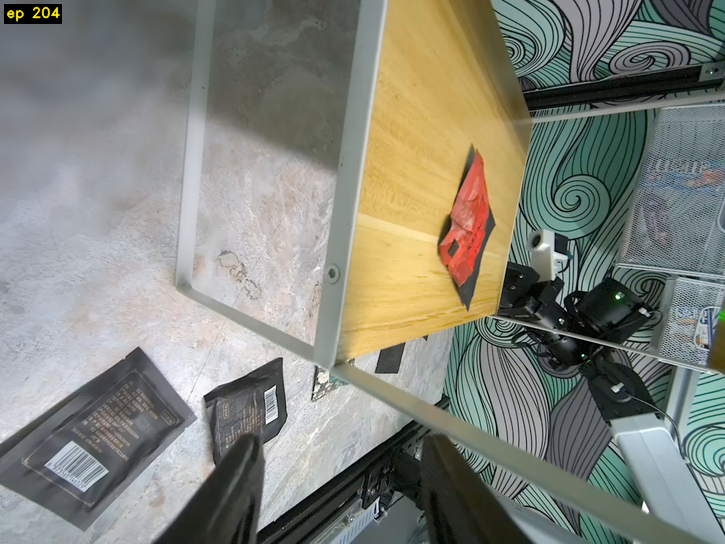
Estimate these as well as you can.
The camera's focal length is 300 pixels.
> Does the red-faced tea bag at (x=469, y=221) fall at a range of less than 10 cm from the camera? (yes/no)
No
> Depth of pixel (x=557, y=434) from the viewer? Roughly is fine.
Roughly 72 cm
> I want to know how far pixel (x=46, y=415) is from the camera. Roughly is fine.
Roughly 17 cm
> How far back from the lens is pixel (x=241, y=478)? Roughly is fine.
Roughly 7 cm
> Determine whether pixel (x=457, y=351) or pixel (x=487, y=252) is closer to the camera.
Pixel (x=487, y=252)
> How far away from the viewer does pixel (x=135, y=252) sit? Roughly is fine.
Roughly 20 cm
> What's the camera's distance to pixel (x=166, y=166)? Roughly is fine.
Roughly 20 cm
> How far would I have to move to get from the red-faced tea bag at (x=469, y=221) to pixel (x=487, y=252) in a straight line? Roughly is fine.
Roughly 8 cm
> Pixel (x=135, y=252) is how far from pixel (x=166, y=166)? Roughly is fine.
Roughly 6 cm
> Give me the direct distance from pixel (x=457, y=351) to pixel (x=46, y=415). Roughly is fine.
Roughly 82 cm
